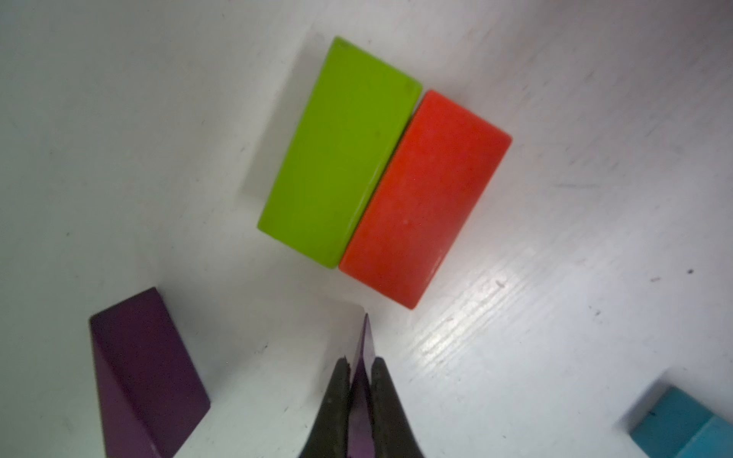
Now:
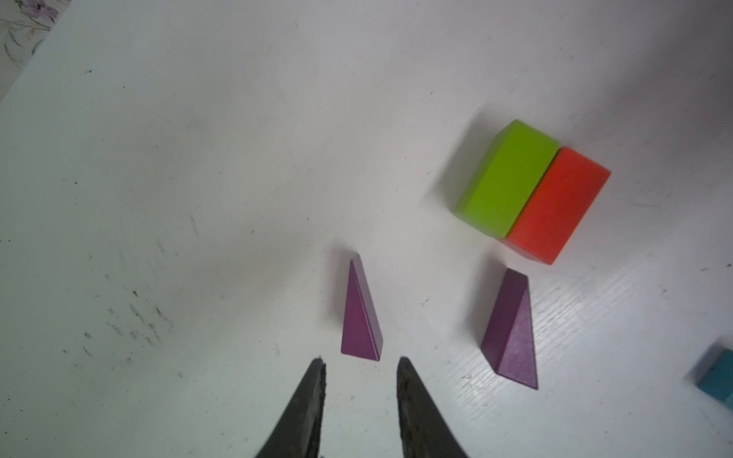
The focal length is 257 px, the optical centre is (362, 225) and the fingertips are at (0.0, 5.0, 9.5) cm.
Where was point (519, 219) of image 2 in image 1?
[356, 234]
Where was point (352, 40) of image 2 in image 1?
out of view
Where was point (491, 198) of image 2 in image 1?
[305, 189]
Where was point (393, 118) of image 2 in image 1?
[173, 51]
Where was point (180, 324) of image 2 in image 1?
out of view
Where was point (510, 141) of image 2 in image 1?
[327, 76]
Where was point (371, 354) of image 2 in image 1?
[150, 455]
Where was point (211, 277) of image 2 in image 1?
out of view
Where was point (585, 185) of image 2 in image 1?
[466, 164]
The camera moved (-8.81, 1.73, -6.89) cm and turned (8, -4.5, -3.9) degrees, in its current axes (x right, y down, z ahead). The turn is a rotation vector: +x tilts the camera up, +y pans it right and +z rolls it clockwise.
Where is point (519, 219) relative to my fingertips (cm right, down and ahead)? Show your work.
Same point in image 1: (356, 234)
Lens distortion: small
Corrected for the turn = (356, 234) rotated by (-8, 4.5, 3.9) degrees = (374, 271)
Parallax in x = 374 - 519 = -145 px
Pixels from centre = 374 - 362 = 12 px
Depth = (focal length · move right - pixels from centre · move ahead) / parallax = (257 · (-8.81) - 12 · (-6.89)) / (-145) = (-2264.17 - (-82.68)) / (-145) = -2181.49 / (-145) = 15.0 cm
Right of the camera = (x - centre x) · depth / focal length = (519 - 362) · 15.0 / 257 = 9.2 cm
Down from the camera = (y - centre y) · depth / focal length = (219 - 225) · 15.0 / 257 = -0.4 cm
Offset = (right, down, depth) - fingertips = (9.2, -0.4, 15.0) - (0.0, 5.0, 9.5) = (9.2, -5.4, 5.5) cm
Between the fingers? no
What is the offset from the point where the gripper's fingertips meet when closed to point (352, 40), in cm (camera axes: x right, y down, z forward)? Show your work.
Same point in image 1: out of view, so can't triangulate
Depth ≈ 19.4 cm
Right of the camera ≈ -0.7 cm
Down from the camera ≈ -13.1 cm
Offset = (right, down, depth) - fingertips = (-0.7, -13.1, 19.4) - (0.0, 5.0, 9.5) = (-0.7, -18.1, 9.9) cm
Between the fingers? no
